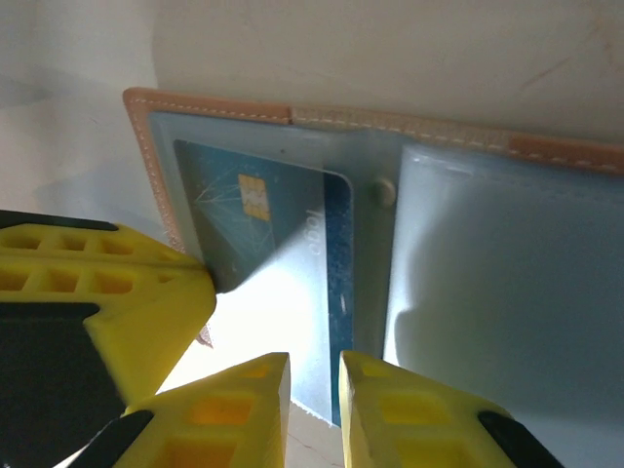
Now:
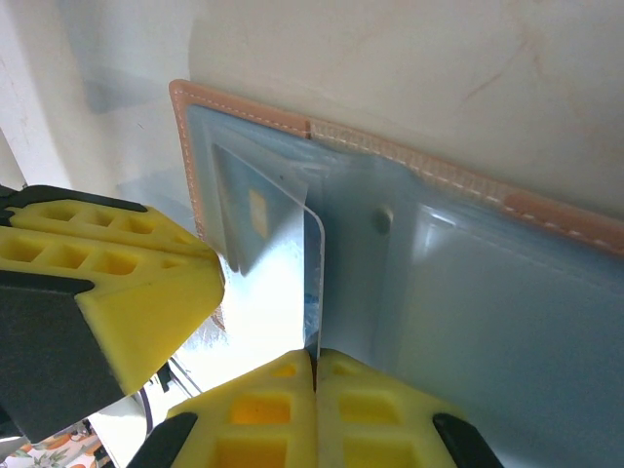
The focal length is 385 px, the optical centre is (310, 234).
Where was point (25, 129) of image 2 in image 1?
out of view
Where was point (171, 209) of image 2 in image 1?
[135, 213]
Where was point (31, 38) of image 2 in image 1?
out of view
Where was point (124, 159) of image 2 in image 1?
[69, 160]
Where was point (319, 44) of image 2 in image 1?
[347, 28]
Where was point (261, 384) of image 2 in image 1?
on the gripper
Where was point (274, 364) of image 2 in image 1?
on the gripper
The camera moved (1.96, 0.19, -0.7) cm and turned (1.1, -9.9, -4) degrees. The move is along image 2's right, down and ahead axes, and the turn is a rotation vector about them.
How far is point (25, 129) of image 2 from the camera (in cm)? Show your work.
Same point in image 1: out of view, so can't triangulate
Depth by eye ≈ 36.6 cm
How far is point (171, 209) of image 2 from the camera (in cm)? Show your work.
Same point in image 1: (135, 213)
Lens distortion: small
Corrected for the turn = (135, 213) rotated by (-1.1, 9.9, 4) degrees = (212, 212)
Parallax in x = 212 - 171 = 41 px
Pixels from centre = 212 - 310 = -98 px
Depth = (focal length * move right - pixels from centre * move ahead) / parallax = (385 * 1.96 - (-98) * (-0.7)) / 41 = (754.6 - 68.6) / 41 = 686 / 41 = 16.7 cm
